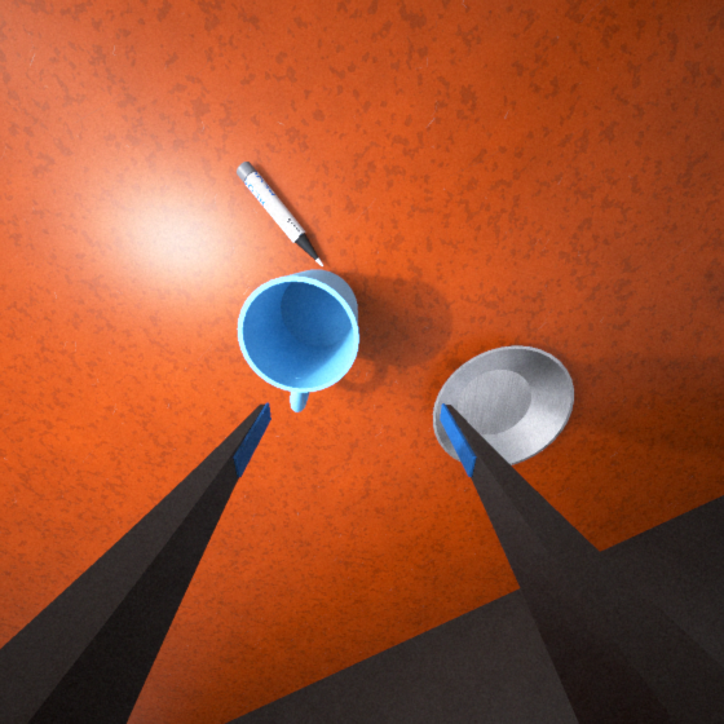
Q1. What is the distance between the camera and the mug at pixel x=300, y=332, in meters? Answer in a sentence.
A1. The mug at pixel x=300, y=332 appears at a camera distance of 0.270 m.

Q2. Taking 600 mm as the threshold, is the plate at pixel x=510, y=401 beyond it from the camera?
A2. No.

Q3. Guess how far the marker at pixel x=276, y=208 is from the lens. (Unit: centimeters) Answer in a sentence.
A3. The marker at pixel x=276, y=208 lies at roughly 22.2 cm from the camera.

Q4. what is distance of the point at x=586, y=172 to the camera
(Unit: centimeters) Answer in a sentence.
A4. Looking through the camera, the point at x=586, y=172 is about 23.0 cm away.

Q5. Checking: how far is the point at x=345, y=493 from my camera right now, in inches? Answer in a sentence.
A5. In camera coordinates, the point at x=345, y=493 has a depth of 13.8 in.

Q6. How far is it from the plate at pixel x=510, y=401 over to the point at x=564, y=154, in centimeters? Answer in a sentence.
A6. The vector from the plate at pixel x=510, y=401 to the point at x=564, y=154 has a length of 22.9 cm.

